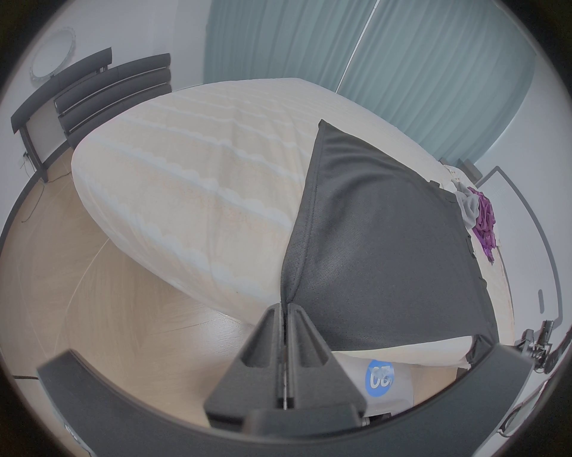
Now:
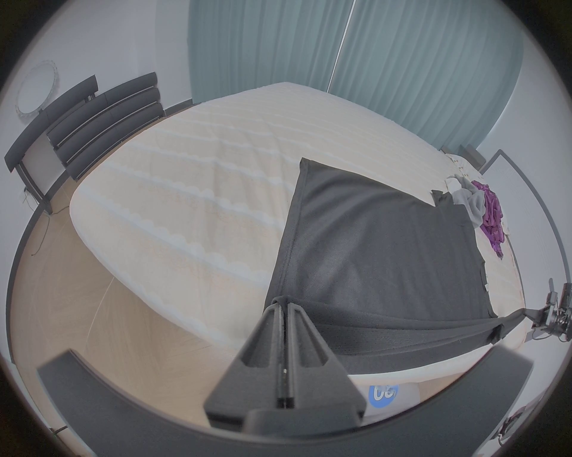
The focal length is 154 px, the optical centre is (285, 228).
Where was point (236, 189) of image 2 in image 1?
[253, 144]
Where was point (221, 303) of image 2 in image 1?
[230, 235]
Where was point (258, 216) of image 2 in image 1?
[273, 166]
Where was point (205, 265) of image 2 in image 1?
[217, 197]
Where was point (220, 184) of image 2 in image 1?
[238, 138]
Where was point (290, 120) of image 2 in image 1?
[302, 106]
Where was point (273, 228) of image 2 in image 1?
[288, 178]
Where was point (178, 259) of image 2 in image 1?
[189, 190]
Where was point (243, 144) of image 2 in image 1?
[260, 115]
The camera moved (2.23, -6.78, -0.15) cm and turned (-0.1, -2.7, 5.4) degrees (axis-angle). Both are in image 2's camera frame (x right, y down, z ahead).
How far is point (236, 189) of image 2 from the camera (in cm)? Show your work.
Same point in image 1: (253, 144)
Lens distortion: too large to triangulate
Depth ≈ 22.5 cm
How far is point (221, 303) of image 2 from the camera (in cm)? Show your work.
Same point in image 1: (230, 235)
Lens distortion: too large to triangulate
Depth ≈ 14.5 cm
